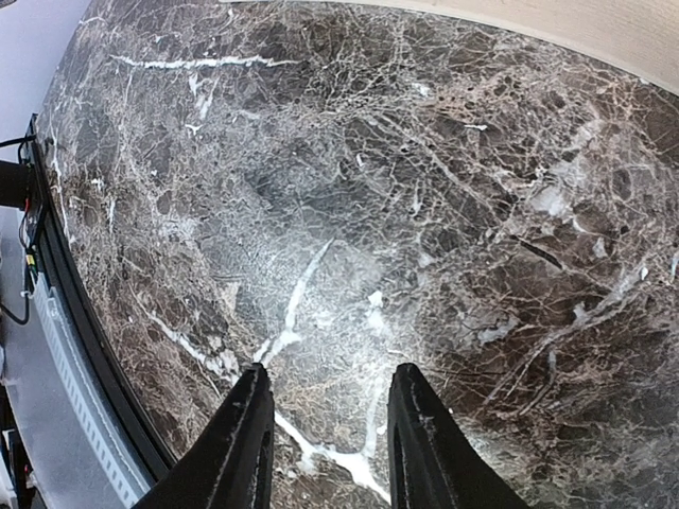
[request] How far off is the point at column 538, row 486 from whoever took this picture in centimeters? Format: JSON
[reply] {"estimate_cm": 10.2}
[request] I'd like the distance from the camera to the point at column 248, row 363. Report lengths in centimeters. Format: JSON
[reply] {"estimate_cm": 17.3}
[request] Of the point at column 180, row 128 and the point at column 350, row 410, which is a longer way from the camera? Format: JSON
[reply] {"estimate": "point at column 180, row 128"}
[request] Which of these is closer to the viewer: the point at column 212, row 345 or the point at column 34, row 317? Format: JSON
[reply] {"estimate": "point at column 212, row 345"}
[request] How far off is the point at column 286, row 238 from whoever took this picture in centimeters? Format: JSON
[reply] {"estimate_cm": 16.5}
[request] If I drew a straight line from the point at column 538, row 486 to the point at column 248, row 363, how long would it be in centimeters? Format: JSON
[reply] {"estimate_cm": 14.2}
